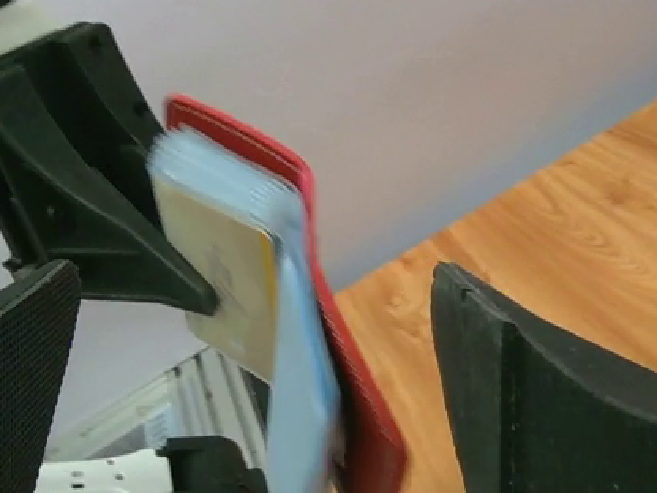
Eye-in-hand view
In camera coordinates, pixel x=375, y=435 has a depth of 18.4 cm.
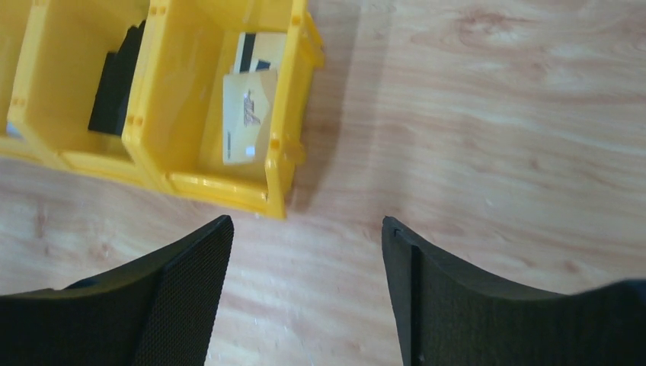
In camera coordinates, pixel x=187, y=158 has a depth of 30.4 cm.
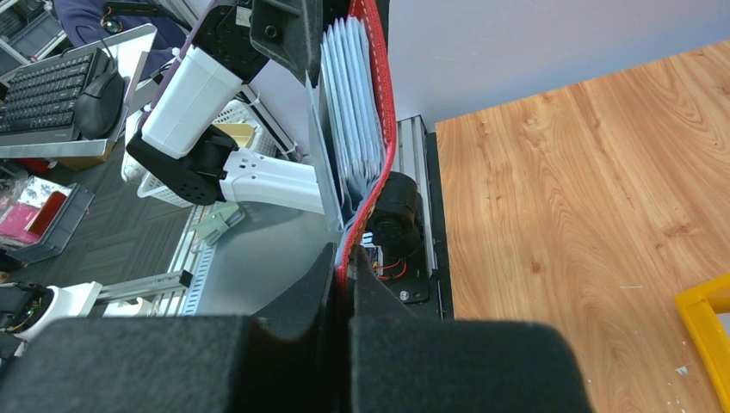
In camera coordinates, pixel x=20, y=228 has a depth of 278.6 cm.
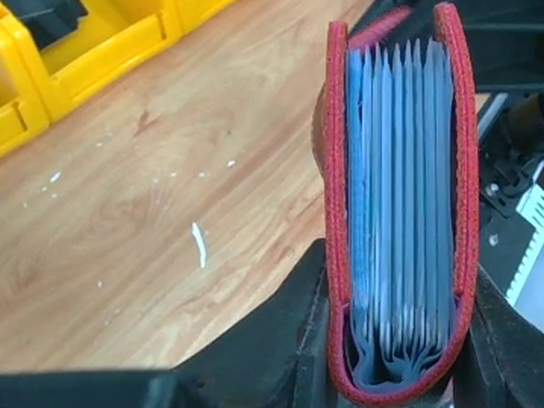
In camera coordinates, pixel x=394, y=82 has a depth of 11.4 cm.
